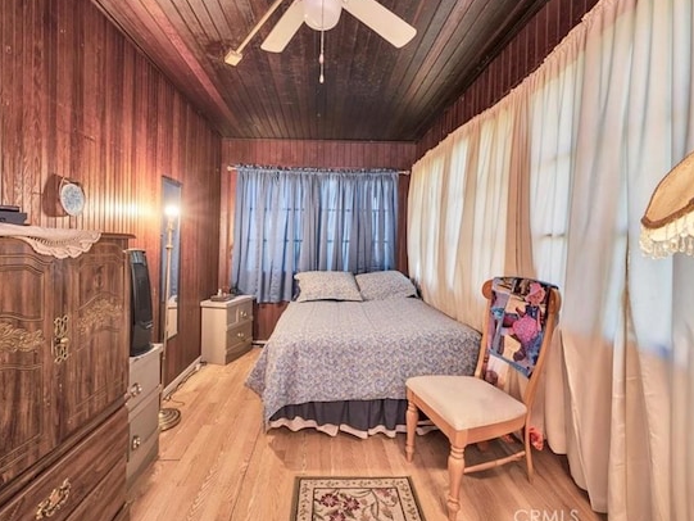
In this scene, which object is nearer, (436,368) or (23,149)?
(23,149)

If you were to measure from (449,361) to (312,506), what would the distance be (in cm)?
115

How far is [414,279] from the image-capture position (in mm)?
3798

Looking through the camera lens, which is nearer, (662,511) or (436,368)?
(662,511)

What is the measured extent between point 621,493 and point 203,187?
3.91 m

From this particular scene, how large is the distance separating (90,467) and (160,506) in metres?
0.68

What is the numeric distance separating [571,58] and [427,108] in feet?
5.75

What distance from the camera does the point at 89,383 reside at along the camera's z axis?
1123 millimetres

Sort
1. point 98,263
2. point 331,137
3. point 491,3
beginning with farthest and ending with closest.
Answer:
point 331,137 > point 491,3 > point 98,263

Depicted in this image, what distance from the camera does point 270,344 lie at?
2.16m

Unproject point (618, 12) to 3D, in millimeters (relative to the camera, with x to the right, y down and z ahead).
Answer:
(1112, -1015, 1315)

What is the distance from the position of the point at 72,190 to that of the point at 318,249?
2728 millimetres

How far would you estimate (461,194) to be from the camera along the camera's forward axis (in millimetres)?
2747

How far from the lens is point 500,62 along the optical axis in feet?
7.43

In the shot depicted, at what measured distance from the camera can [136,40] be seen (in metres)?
2.16

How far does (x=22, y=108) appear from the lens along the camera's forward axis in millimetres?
1402

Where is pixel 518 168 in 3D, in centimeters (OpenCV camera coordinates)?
(105, -56, 197)

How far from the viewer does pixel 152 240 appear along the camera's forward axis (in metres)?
2.52

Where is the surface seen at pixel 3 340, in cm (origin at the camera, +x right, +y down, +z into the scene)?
(-90, 21, 82)

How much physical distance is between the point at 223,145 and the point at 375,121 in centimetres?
198

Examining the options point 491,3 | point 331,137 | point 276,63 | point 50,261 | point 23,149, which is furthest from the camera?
point 331,137

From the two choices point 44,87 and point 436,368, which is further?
point 436,368

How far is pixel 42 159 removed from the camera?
59.6 inches
